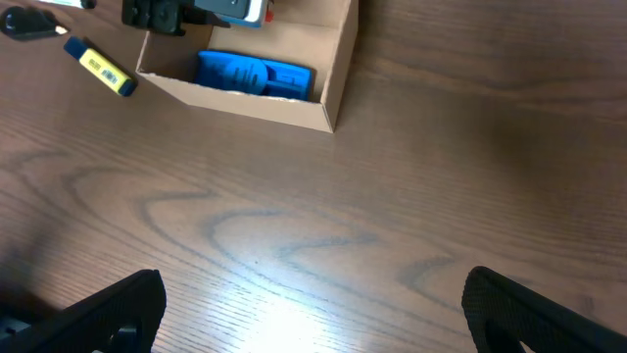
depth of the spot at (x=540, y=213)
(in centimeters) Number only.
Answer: 33.2
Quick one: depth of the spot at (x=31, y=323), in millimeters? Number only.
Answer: 400
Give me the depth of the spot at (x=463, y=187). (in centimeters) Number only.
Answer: 34.6
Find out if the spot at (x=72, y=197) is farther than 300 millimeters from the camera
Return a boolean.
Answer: True
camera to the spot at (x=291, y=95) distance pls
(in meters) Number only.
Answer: 0.366
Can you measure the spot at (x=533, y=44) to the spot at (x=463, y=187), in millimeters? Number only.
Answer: 181
